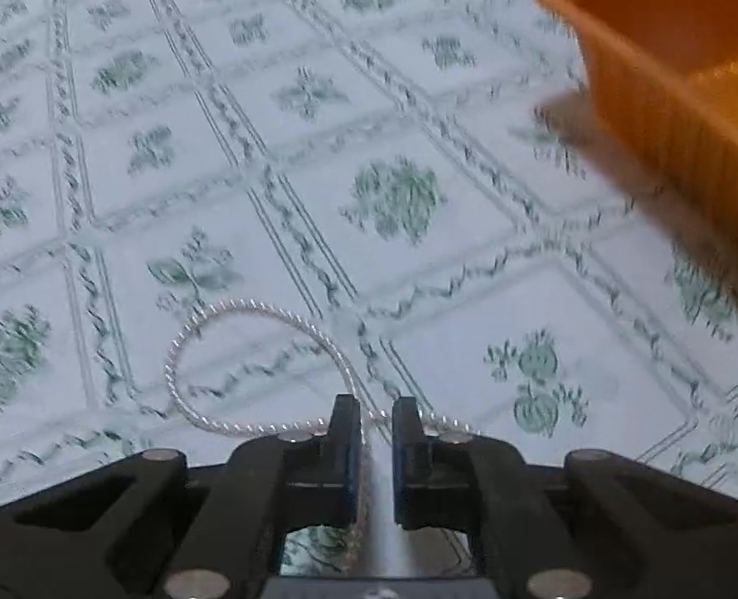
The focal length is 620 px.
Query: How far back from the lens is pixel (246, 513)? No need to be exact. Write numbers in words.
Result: Eight centimetres.
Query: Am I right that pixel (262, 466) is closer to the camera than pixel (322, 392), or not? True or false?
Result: True.
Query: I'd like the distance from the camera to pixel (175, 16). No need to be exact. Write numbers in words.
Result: Forty centimetres.
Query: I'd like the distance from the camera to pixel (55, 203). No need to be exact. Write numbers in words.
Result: Twenty-seven centimetres.
